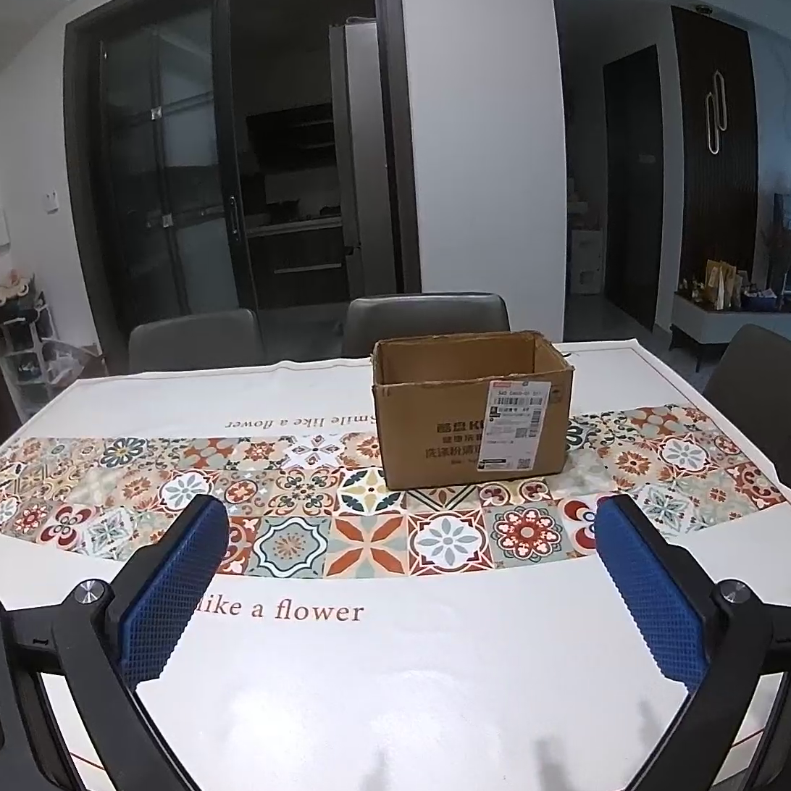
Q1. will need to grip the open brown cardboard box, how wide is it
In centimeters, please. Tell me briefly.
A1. Around 23.4 centimetres across.

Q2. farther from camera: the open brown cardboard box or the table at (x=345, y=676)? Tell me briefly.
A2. Farther: the open brown cardboard box

